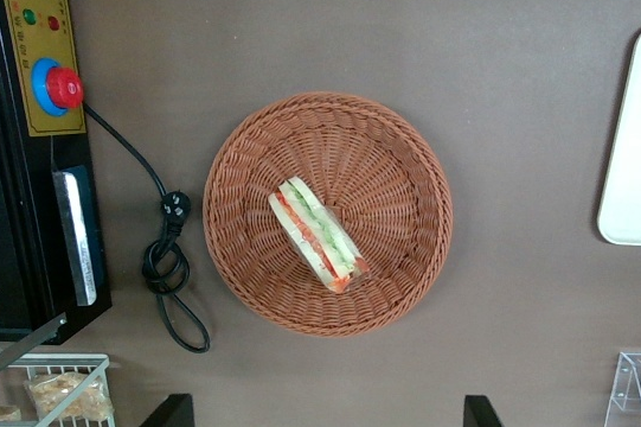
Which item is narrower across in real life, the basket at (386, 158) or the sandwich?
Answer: the sandwich
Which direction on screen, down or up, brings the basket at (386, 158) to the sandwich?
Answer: down
